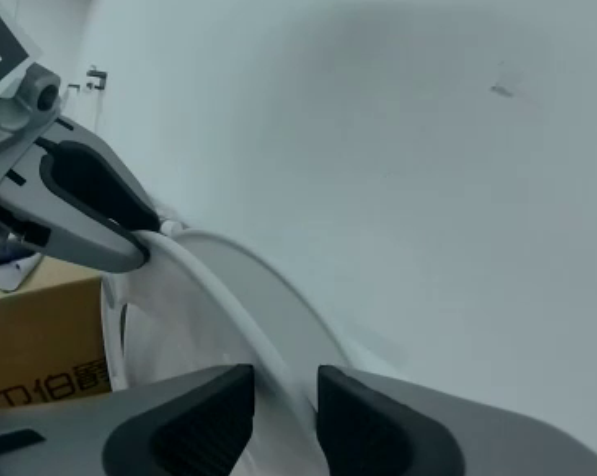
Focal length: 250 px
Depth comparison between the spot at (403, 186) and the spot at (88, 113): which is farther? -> The spot at (88, 113), by depth.
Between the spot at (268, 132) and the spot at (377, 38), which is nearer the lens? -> Closer: the spot at (377, 38)
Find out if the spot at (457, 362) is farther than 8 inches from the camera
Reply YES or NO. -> YES
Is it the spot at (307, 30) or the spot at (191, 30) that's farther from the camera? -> The spot at (191, 30) is further.
